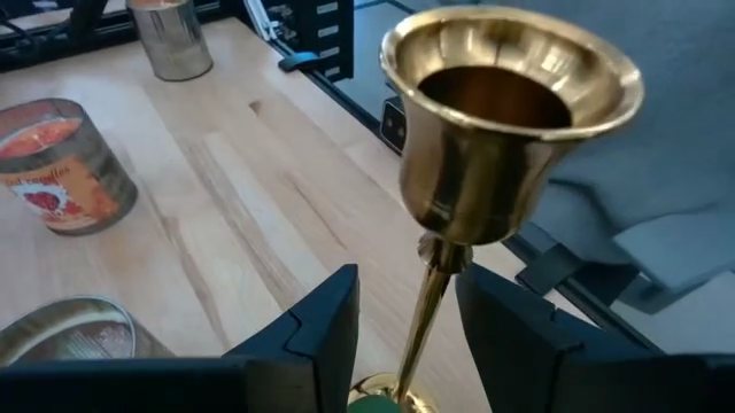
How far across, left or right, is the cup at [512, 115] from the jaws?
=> Right by 1.9 cm
